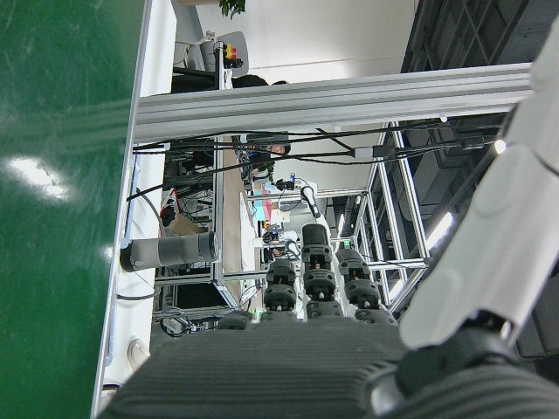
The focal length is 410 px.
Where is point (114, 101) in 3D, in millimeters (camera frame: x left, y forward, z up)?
(134, 326, 89)

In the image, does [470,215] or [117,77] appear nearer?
[470,215]

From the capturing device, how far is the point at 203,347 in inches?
3.35

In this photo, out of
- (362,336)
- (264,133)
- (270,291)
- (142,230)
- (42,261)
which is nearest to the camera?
(362,336)

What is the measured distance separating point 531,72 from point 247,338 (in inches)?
2.88

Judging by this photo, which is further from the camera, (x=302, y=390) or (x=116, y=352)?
(x=116, y=352)

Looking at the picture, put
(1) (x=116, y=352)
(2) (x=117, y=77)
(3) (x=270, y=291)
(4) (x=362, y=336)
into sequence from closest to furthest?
1. (4) (x=362, y=336)
2. (3) (x=270, y=291)
3. (2) (x=117, y=77)
4. (1) (x=116, y=352)

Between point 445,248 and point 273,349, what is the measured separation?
0.04 metres

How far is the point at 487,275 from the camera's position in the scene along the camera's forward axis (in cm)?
6.0

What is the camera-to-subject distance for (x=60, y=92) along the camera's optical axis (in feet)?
0.79

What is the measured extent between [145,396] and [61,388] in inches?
7.65

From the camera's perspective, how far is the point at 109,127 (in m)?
0.31

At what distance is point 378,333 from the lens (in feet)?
0.31

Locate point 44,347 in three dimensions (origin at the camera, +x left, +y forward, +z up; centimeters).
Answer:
(12.4, 21.1, -7.1)

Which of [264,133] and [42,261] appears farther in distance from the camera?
[264,133]

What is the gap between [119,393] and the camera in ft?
0.24

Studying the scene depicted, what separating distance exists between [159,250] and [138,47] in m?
0.64

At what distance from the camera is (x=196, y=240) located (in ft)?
3.25

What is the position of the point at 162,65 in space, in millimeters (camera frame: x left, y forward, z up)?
(418, 1437, 524)

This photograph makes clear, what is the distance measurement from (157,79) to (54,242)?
126.1 centimetres

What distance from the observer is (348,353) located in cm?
8.3

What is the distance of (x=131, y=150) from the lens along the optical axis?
1.197 feet

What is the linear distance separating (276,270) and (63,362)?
0.14m
